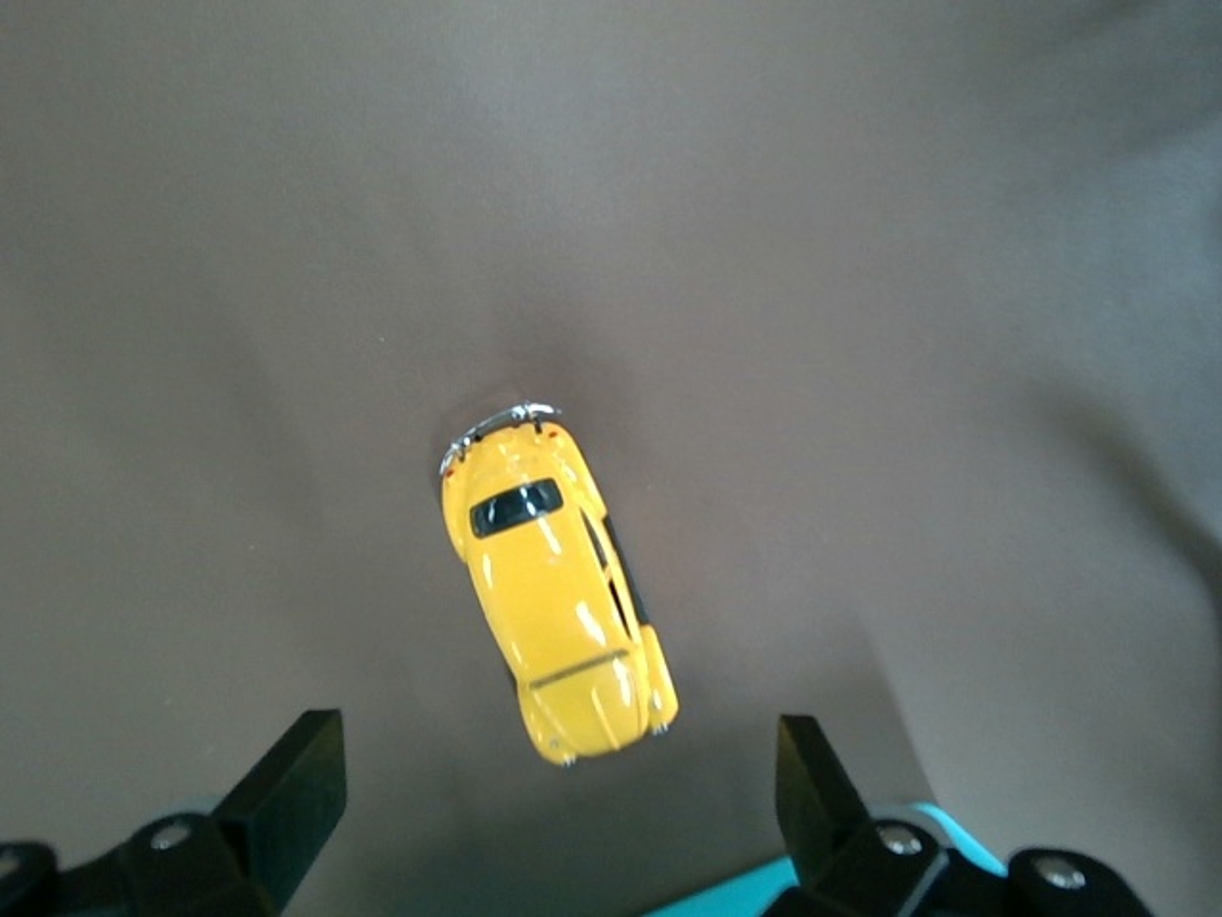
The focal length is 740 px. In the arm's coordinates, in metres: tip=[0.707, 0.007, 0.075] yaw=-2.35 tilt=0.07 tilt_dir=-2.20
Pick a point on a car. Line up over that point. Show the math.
Car: at (554, 595)
Where the gripper would land: (563, 651)
Offset right in the image ≈ -0.002 m
Offset up in the image ≈ 0.016 m
Image right, in the arm's axes = (cos(yaw), sin(yaw)) = (cos(-2.35), sin(-2.35)) = (-0.703, -0.711)
Image up, in the arm's axes = (-sin(yaw), cos(yaw)) = (0.711, -0.703)
Move = offset right × image right + offset up × image up = -0.002 × (-0.703, -0.711) + 0.016 × (0.711, -0.703) = (0.013, -0.010) m
Target = tip + move = (0.707, 0.007) + (0.013, -0.010) = (0.720, -0.003) m
Distance to move = √(0.013² + (-0.010)²) = 0.016 m
Lined up already (within 0.02 m)? 0.016 < 0.02, so yes
